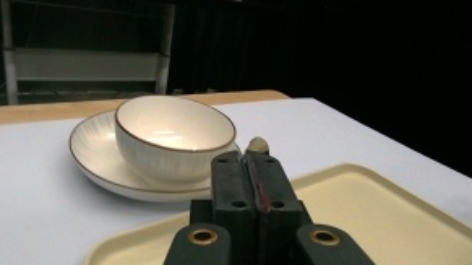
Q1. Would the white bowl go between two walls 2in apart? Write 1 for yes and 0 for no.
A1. 0

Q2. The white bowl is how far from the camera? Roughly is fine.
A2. Approximately 15in

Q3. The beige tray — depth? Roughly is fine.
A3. Approximately 14in

